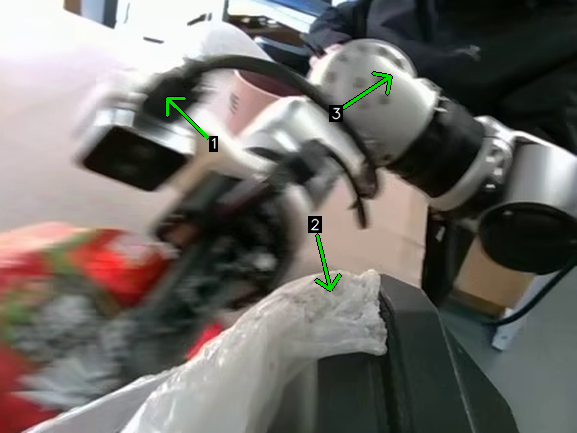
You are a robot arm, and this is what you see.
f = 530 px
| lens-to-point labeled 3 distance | 11 in |
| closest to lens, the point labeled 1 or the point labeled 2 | the point labeled 2 |
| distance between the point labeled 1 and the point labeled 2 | 7 in |
